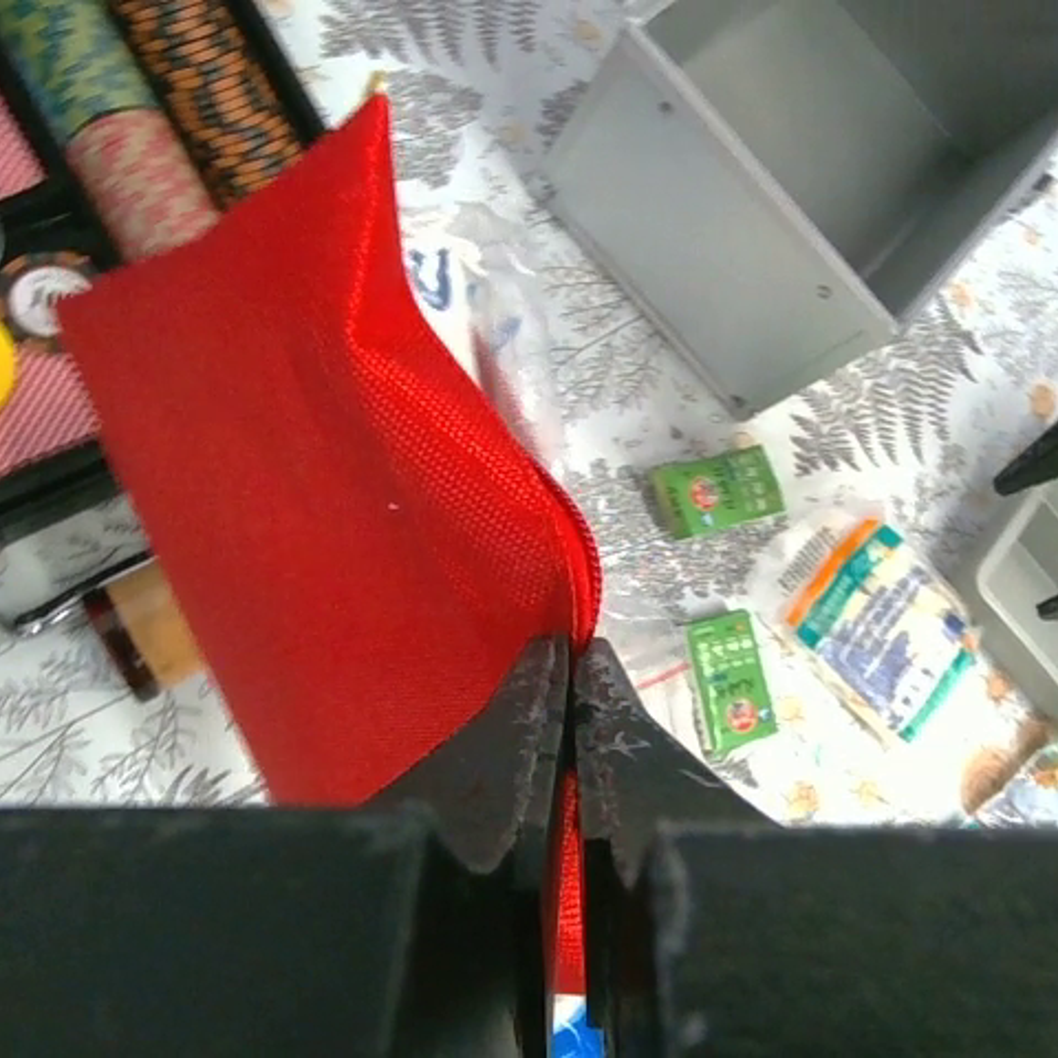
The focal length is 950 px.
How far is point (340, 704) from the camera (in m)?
0.170
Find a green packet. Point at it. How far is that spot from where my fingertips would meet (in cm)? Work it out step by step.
Where the fingertips would meet: at (568, 658), depth ≈ 14.9 cm
Green packet: at (724, 640), depth ≈ 43.4 cm
Ahead = object depth - fingertip depth = 43.4 - 14.9 = 28.5 cm
Right of the fingertips ≈ 6.7 cm
Down from the fingertips ≈ 2.8 cm
Straight-line distance = sqrt(ahead^2 + right^2 + down^2) = sqrt(28.5^2 + 6.7^2 + 2.8^2) = 29.4 cm
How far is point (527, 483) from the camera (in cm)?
14.6
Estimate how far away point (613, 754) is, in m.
0.095
